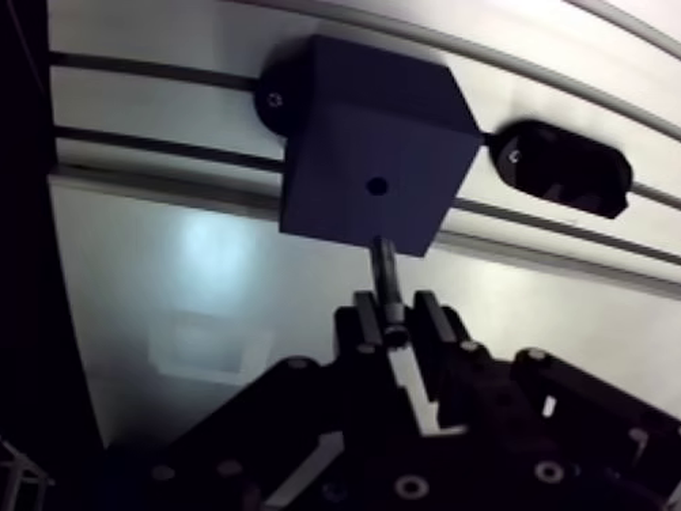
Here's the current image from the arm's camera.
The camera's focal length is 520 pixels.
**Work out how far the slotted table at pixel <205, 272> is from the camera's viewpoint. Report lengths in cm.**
34.9 cm

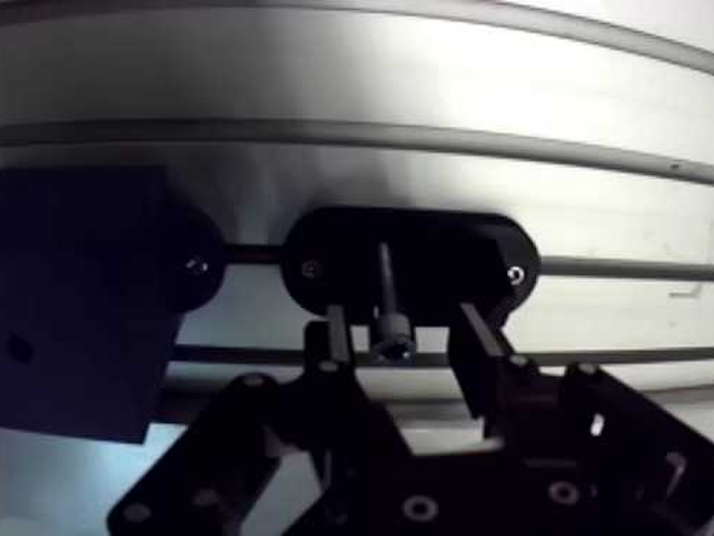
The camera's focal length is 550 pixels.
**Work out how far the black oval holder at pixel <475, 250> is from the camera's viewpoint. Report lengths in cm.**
20.5 cm

